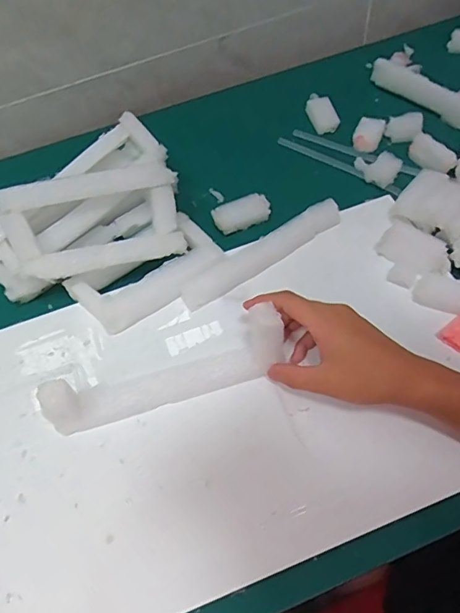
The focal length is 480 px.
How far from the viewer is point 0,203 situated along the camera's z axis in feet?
1.417

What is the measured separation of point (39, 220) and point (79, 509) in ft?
0.860

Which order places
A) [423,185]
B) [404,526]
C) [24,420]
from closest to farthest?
1. [404,526]
2. [24,420]
3. [423,185]

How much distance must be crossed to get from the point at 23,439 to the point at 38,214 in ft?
0.673

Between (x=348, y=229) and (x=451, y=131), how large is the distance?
20.7 cm

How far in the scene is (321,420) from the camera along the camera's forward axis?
0.422 metres

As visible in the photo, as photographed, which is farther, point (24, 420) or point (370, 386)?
point (24, 420)

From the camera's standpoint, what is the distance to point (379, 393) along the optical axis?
378 mm

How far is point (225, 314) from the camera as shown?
49.1cm

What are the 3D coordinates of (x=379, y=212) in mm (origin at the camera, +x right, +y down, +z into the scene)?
(162, -101, 523)

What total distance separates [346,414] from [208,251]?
0.690 ft

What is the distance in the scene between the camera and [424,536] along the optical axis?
0.368 metres

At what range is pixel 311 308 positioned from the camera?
0.397m

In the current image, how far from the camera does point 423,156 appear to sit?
0.555m

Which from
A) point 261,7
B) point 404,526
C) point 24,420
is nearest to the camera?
point 404,526

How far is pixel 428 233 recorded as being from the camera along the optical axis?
480 mm

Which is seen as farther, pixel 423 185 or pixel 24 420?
pixel 423 185

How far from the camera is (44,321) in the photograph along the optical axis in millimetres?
486

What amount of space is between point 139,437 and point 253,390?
0.360ft

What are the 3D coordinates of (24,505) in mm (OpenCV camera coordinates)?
(-171, 165, 401)

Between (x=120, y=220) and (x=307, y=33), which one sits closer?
(x=120, y=220)

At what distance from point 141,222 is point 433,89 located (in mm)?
397

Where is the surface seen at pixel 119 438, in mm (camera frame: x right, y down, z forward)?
(-98, 117, 430)
